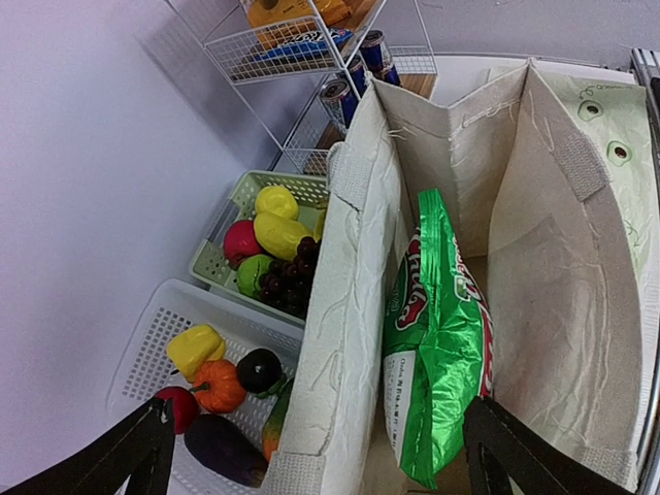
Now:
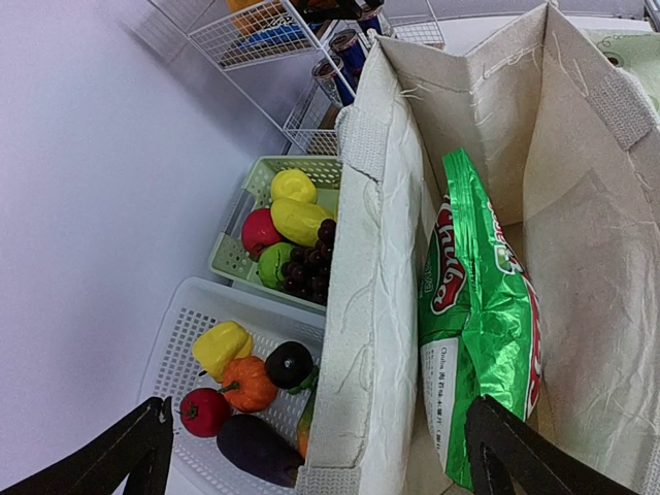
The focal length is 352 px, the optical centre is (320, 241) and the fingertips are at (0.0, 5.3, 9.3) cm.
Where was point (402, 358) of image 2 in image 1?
[367, 365]
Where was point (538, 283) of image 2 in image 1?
[496, 311]
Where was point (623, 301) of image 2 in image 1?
[566, 332]
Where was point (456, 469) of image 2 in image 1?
[409, 463]
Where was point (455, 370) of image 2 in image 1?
[411, 378]
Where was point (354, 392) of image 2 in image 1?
[324, 390]
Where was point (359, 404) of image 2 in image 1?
[327, 400]
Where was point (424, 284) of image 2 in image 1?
[391, 303]
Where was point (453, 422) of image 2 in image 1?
[407, 423]
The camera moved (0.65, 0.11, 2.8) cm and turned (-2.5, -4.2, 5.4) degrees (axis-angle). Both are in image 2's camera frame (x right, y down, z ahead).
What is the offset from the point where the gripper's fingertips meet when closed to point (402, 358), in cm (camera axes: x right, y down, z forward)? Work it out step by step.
Match in image 1: (367, 365)
Lens distortion: small
Without the rotation = (367, 365) rotated by (2.5, 4.2, -5.4) degrees = (403, 343)
Parallax in y = 343 - 358 = -15 px
Pixels from centre = 343 - 241 = 102 px
Depth = (focal length × move down - pixels from centre × move ahead) / parallax = (352 × 0.11 - 102 × 2.8) / (-15) = (38.72 - 285.6) / (-15) = -246.88 / (-15) = 16.5 cm
Right of the camera ≈ 4.1 cm
Down from the camera ≈ 5.8 cm
From the fingertips = (right, down, depth) - fingertips = (4.1, 5.8, 16.5) - (0.0, 5.3, 9.3) = (4.1, 0.5, 7.2) cm
Between the fingers? no
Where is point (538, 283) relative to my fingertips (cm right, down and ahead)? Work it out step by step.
Match in image 1: (496, 311)
Lens distortion: too large to triangulate
Estimated depth ≈ 22.8 cm
Right of the camera ≈ 16.4 cm
Down from the camera ≈ 3.1 cm
From the fingertips = (right, down, depth) - fingertips = (16.4, 3.1, 22.8) - (0.0, 5.3, 9.3) = (16.4, -2.2, 13.5) cm
Between the fingers? no
